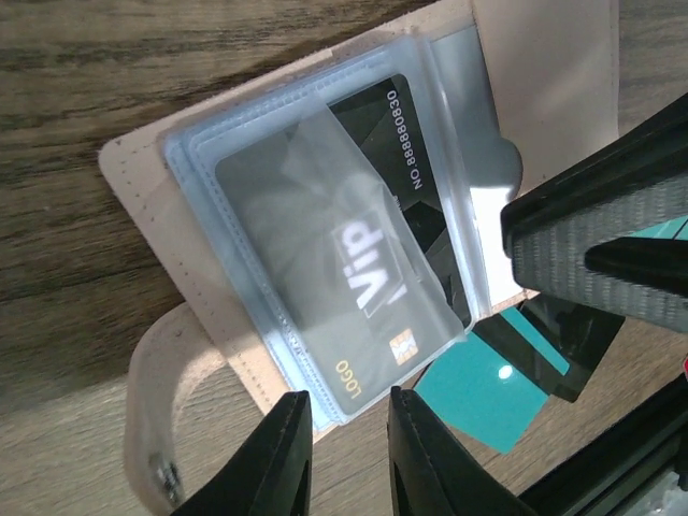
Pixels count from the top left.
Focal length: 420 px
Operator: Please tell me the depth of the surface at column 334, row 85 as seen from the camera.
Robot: 0.099 metres
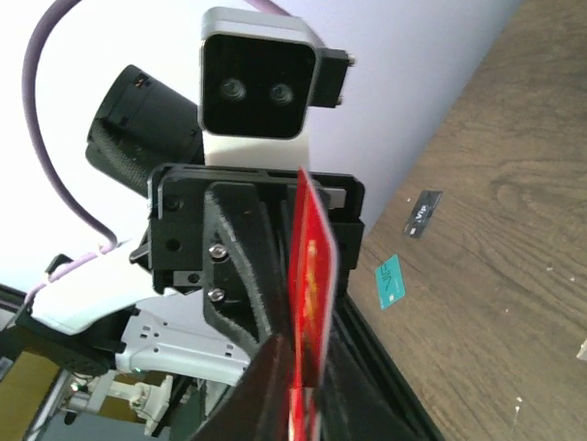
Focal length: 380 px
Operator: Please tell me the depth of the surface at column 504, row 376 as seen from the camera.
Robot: 0.384 metres
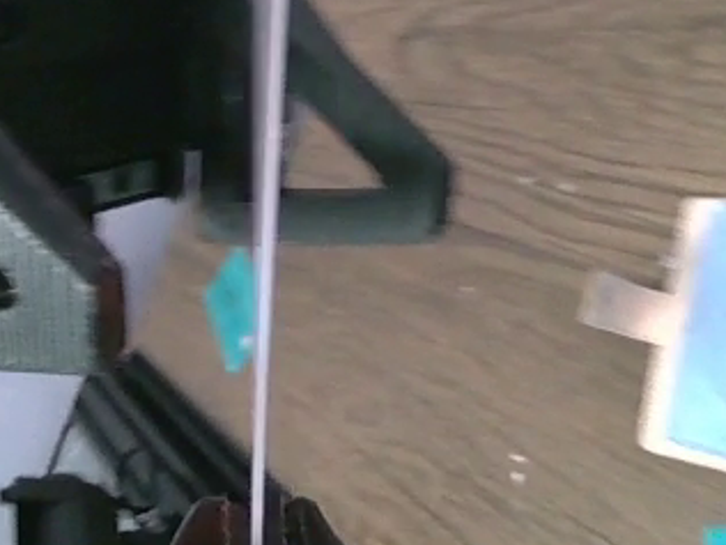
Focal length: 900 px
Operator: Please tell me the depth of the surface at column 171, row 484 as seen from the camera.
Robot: 0.646 metres
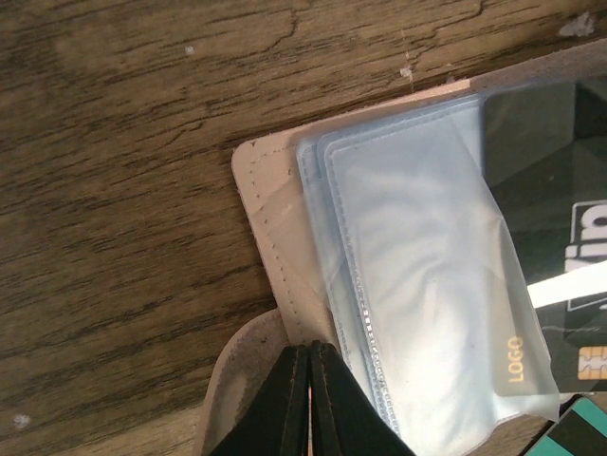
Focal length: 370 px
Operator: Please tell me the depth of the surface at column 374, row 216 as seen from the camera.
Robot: 0.086 metres
